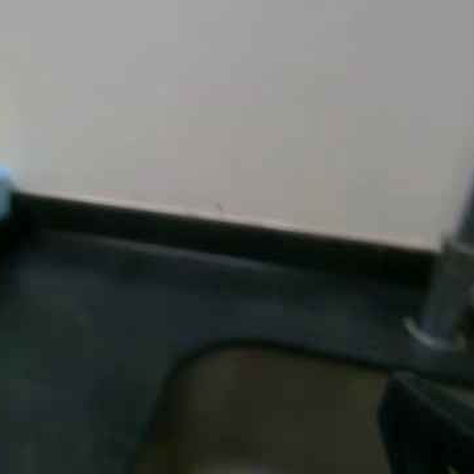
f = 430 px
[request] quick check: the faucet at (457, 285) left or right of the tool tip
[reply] right
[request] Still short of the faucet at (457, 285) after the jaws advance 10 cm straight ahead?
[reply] Yes
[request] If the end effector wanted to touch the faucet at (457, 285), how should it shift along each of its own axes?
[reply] Right 22.9 cm, down 12.6 cm, forward 22.6 cm
